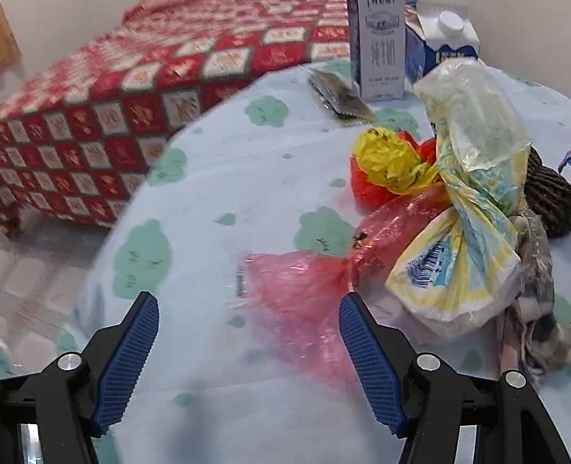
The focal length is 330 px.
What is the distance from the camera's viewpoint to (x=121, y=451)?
115 millimetres

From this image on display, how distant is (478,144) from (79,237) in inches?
52.61

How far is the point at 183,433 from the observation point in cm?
12.0

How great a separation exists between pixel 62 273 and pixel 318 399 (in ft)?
3.94

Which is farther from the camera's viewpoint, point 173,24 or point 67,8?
point 67,8

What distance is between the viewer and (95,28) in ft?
6.96

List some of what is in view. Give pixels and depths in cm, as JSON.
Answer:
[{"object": "pink plastic bag", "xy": [296, 291], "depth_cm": 15.3}, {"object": "yellow bag", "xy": [391, 158], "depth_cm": 17.3}, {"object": "red patterned cover", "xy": [152, 78], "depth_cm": 55.3}]

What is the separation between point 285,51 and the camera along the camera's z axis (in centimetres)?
51.4

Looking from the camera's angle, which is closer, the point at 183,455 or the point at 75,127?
the point at 183,455

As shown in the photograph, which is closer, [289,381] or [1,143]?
[289,381]

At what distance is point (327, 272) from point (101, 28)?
3191 millimetres

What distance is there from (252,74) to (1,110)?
0.92 m

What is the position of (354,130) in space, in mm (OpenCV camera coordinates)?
(66, -93, 291)

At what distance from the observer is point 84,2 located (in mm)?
1899

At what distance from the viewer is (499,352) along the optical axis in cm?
13.1

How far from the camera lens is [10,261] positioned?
1.05m

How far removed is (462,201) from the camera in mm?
137

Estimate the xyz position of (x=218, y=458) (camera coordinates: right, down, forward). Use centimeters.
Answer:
(-2.5, 9.6, 11.2)
